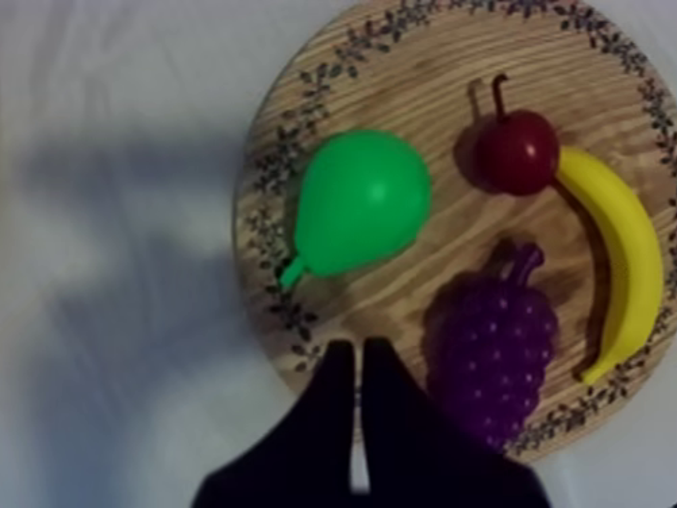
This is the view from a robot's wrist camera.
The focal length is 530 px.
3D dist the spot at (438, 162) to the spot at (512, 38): 10 centimetres
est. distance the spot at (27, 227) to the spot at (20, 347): 8 centimetres
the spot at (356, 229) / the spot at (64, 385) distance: 22 centimetres
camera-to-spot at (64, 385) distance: 31 centimetres
